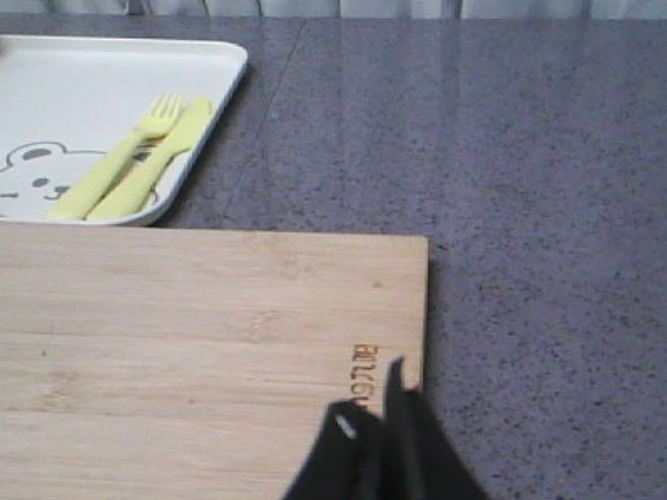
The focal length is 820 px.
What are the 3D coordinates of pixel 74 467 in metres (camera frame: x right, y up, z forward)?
(-0.092, -0.078, 0.301)

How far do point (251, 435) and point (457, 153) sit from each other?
0.267 m

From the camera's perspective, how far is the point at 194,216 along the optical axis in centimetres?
46.6

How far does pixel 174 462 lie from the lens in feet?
0.985

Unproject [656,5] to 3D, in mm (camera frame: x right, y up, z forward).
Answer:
(273, 207, 688)

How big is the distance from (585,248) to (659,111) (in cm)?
18.3

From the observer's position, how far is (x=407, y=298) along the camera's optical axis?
0.371m

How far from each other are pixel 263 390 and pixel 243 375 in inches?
0.49

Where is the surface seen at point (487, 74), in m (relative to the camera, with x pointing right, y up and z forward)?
(0.116, 0.132, 0.614)

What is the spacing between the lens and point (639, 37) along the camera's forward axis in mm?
664

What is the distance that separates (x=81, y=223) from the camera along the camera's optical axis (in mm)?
437

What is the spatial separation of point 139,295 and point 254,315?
5.7 cm

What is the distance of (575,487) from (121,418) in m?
0.172

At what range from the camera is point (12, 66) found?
2.132ft

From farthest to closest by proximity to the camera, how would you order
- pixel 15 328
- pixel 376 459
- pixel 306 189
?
1. pixel 306 189
2. pixel 15 328
3. pixel 376 459

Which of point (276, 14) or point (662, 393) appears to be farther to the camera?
point (276, 14)

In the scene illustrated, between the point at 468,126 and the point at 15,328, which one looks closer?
the point at 15,328

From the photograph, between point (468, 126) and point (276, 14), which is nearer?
point (468, 126)

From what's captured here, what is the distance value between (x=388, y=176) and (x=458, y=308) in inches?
5.14

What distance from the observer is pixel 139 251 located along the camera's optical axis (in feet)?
1.346

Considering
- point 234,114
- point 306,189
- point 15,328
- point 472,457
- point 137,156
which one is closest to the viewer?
point 472,457

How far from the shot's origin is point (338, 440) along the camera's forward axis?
0.324 feet

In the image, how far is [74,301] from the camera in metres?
0.380
